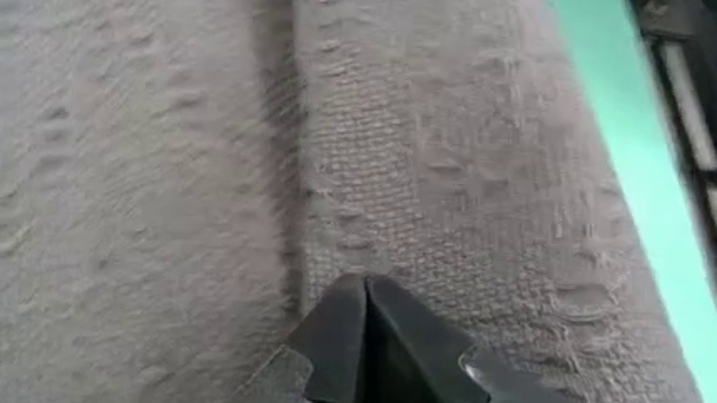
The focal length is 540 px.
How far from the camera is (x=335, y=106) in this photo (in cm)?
13.1

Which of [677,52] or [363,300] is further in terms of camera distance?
[677,52]

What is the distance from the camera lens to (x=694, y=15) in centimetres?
16.4

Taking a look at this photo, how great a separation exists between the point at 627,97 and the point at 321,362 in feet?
0.442

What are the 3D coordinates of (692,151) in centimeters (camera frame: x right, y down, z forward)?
(9.3, -1.4, 15.9)

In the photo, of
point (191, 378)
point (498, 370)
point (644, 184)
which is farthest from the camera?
point (644, 184)

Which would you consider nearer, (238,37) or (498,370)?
(498,370)

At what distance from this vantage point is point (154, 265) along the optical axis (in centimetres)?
11.8

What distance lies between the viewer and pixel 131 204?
122 mm

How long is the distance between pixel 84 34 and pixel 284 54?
0.053 m

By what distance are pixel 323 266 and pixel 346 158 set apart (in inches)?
1.05

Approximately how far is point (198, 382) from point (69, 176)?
57 mm

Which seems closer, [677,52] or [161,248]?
[161,248]

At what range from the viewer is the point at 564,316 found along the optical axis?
0.368 feet

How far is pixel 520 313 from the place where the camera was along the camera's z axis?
0.369ft

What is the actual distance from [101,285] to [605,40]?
0.157 m

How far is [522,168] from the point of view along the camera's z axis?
128 mm

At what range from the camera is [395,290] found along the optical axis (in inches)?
3.86

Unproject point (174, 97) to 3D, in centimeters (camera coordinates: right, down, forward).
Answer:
(-4.6, -2.6, 13.3)

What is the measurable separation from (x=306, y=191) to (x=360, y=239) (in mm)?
17

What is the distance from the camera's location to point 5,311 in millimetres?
109

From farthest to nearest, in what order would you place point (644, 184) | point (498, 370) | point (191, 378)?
point (644, 184)
point (191, 378)
point (498, 370)

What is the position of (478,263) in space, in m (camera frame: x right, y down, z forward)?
(0.025, 0.013, 0.118)
